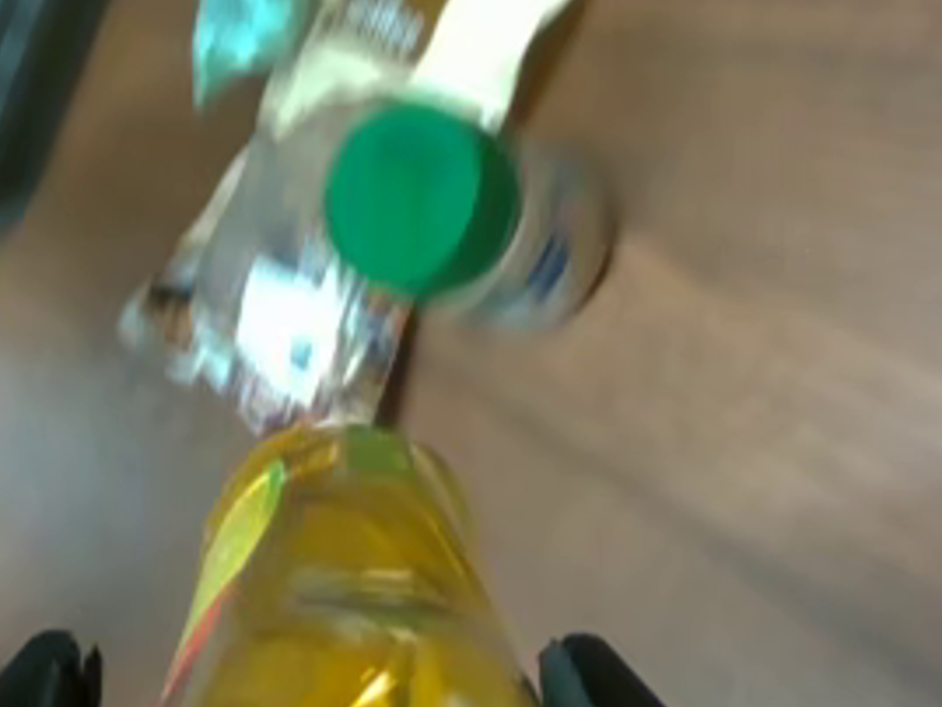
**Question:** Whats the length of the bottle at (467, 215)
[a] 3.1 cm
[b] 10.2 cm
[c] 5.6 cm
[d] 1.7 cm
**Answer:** [b] 10.2 cm

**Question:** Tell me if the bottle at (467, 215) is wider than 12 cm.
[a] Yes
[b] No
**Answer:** [b] No

